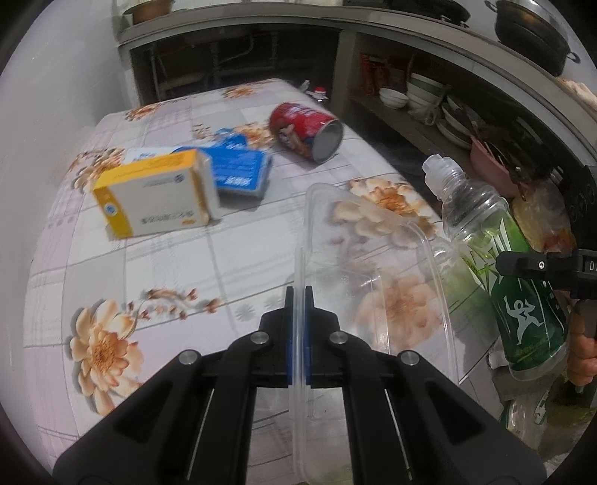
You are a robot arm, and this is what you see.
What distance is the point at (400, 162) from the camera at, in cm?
roughly 109.5cm

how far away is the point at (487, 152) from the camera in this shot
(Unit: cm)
roughly 47.4cm

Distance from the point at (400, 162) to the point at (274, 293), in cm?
roughly 115.5cm

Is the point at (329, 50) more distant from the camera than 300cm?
no

